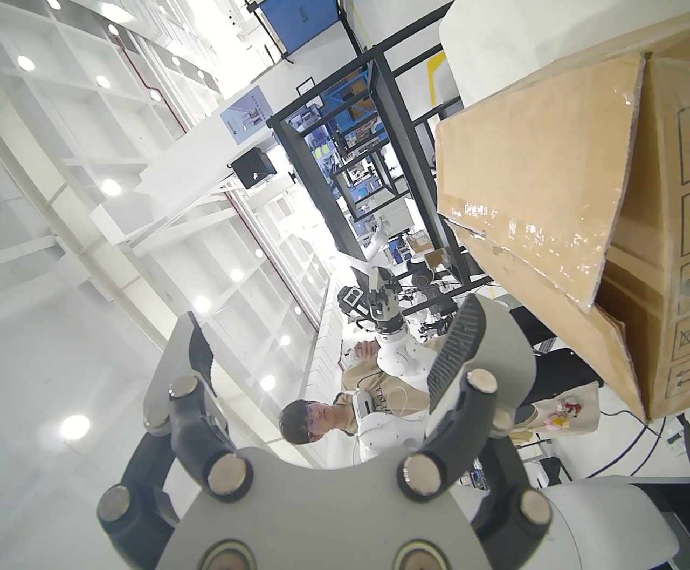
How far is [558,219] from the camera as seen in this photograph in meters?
0.153

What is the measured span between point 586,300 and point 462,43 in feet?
1.963

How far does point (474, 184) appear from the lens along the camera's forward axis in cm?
26.8

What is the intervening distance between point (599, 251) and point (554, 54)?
35.6 centimetres

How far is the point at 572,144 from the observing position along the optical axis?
129mm

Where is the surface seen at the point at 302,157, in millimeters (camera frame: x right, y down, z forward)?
(-112, -392, 814)

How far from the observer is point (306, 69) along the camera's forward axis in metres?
3.270

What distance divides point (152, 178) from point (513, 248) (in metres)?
4.225

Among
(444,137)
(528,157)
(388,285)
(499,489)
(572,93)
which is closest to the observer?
(499,489)

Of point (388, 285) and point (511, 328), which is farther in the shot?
point (388, 285)

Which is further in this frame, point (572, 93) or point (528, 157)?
point (528, 157)

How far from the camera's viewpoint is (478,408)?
0.069m

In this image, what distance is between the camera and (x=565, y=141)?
0.439 ft

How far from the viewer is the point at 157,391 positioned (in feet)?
0.264

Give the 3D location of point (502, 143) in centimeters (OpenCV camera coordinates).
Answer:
(13.2, -11.1, 19.9)

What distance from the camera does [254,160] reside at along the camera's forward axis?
10.991ft

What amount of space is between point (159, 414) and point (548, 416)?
4.870 ft

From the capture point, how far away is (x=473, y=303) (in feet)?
0.315

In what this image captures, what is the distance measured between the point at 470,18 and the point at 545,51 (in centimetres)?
19.4

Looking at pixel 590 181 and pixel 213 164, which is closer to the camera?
pixel 590 181

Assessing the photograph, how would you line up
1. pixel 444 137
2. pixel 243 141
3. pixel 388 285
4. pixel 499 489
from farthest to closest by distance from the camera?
pixel 243 141, pixel 388 285, pixel 444 137, pixel 499 489

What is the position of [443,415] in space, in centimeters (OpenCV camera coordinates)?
(3.1, 3.9, 7.5)

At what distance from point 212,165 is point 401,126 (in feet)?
10.642
